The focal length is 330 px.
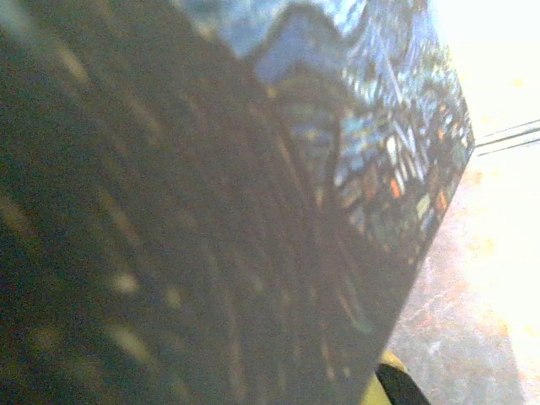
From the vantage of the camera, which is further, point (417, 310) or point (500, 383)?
point (500, 383)

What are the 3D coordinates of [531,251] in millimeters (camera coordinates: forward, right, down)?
(563, 455, 83)

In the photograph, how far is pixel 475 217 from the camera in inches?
18.80

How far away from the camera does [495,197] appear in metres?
0.629

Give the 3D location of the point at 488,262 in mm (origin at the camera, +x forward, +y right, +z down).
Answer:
(485, 329, 88)

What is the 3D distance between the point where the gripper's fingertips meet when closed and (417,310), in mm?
188

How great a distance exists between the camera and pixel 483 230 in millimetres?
496

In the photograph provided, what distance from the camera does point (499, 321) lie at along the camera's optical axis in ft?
1.472

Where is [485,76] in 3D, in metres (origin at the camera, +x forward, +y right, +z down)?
(0.516, 0.345, -0.199)

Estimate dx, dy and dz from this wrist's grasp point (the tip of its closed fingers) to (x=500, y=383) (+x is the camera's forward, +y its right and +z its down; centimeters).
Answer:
(28.8, 27.1, 17.4)

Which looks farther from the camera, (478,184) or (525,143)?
(525,143)

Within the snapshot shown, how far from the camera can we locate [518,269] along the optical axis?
567 mm

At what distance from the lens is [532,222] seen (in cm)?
57.5

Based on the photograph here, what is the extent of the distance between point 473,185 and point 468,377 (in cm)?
33.2

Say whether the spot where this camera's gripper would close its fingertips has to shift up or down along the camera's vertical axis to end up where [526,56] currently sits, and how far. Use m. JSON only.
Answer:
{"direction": "up", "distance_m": 0.248}

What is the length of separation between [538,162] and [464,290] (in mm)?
416

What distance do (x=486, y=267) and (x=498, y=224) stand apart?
19.8 centimetres

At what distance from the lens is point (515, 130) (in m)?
0.614

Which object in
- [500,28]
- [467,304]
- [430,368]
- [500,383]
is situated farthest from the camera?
[500,28]

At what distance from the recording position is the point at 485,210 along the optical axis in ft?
1.815

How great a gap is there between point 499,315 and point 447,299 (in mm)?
235

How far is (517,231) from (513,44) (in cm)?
31.8

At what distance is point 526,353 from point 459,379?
358mm

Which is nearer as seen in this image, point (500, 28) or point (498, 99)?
point (500, 28)

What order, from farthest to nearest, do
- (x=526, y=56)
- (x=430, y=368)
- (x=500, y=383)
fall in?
(x=526, y=56) > (x=500, y=383) > (x=430, y=368)

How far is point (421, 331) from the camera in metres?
0.238
